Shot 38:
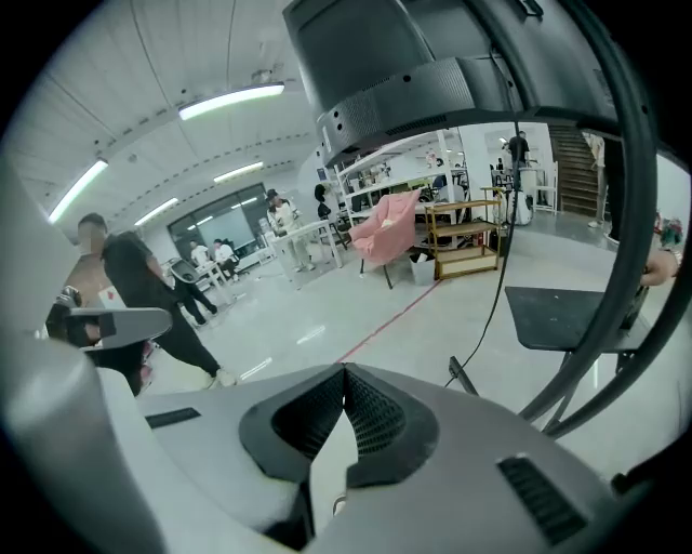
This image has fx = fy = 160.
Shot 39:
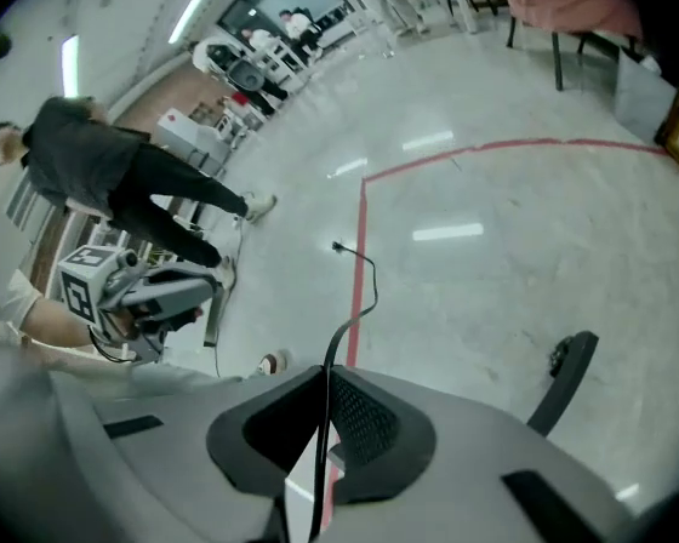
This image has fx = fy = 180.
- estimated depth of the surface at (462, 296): 0.39 m.
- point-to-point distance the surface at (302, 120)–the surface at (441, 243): 1.61 m.
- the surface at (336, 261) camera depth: 0.63 m.
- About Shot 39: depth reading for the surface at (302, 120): 1.31 m.
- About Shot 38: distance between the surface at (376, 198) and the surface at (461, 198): 2.12 m.
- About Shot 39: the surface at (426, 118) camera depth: 0.60 m.
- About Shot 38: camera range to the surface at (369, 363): 0.98 m.
